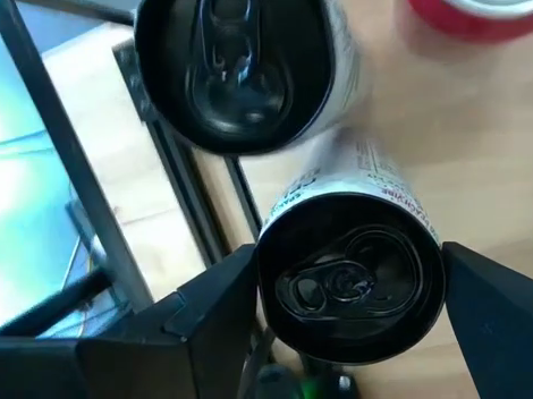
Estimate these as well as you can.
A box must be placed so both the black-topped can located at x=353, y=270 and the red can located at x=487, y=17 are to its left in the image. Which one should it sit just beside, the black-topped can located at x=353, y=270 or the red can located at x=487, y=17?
the red can
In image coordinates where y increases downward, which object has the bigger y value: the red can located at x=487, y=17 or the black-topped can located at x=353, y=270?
the black-topped can
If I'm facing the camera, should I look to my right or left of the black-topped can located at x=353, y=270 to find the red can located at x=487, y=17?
left
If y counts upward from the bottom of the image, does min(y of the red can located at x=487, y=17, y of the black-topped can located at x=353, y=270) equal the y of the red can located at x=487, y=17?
no
